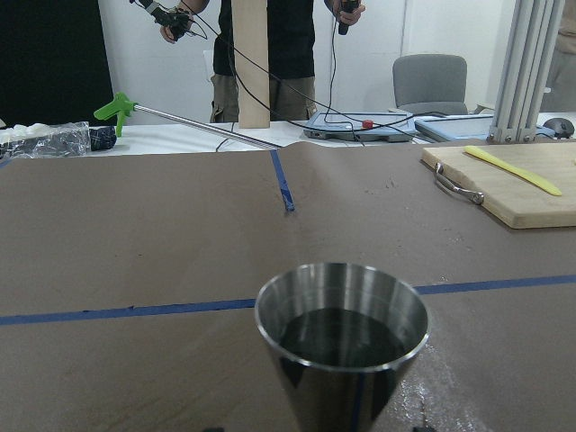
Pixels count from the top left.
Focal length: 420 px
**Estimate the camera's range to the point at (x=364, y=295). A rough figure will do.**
approx. 136 millimetres

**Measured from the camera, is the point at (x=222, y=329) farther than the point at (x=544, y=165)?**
no

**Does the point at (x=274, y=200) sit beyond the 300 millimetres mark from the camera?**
yes

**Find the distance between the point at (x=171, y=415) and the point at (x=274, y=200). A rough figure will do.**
approx. 295 millimetres

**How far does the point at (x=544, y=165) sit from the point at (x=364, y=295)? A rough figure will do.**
approx. 516 millimetres

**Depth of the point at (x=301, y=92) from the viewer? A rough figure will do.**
approx. 1558 millimetres

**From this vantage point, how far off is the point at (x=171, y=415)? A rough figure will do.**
approx. 224 millimetres

